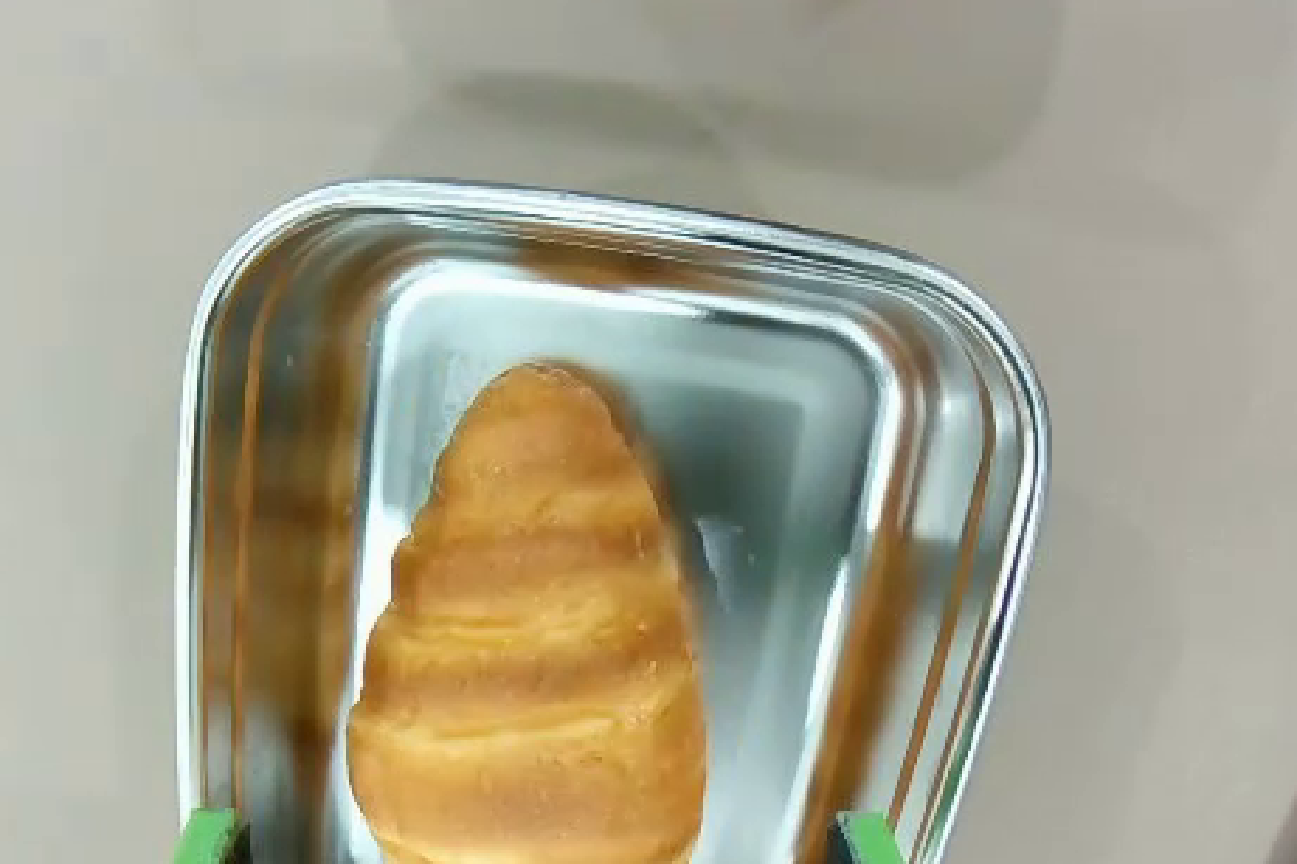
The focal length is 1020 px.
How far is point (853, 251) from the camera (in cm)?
12.7
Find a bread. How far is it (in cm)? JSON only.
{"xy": [530, 690], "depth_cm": 16.8}
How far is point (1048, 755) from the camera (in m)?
0.203
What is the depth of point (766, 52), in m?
0.171
